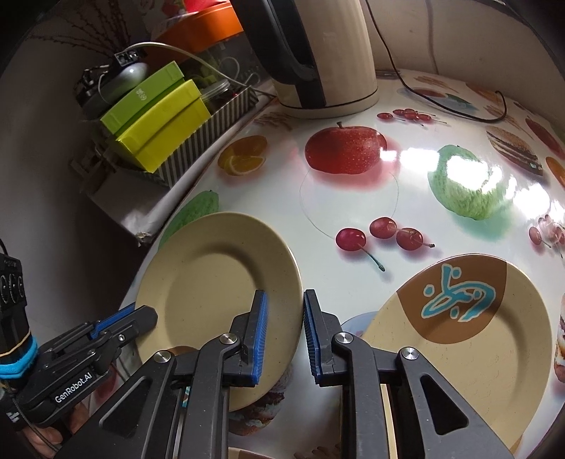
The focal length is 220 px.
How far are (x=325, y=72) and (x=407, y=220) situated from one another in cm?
17.8

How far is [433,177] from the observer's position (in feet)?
0.48

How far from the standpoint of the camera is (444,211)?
0.13m

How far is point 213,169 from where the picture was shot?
0.807ft

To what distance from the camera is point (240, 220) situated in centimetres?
15.5

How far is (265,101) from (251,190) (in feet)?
0.84

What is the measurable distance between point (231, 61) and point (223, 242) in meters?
0.39

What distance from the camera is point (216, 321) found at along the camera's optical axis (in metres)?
0.14

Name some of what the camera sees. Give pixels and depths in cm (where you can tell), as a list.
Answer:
- plain beige plate (212, 290): 14.8 cm
- cream kettle (318, 53)

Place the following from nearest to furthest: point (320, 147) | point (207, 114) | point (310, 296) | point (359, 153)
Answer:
point (310, 296), point (359, 153), point (320, 147), point (207, 114)

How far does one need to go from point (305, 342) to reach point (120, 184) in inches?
20.45

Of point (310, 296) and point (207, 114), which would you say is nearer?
point (310, 296)

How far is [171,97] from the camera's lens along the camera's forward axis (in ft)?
0.79

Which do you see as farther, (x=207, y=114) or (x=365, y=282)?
(x=207, y=114)

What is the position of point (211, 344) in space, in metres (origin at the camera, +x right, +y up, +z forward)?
(-0.027, -0.040, 0.073)

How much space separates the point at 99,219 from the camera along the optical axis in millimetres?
653

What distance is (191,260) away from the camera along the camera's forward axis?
0.17 meters

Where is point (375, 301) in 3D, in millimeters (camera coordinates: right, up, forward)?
(57, -37, 120)
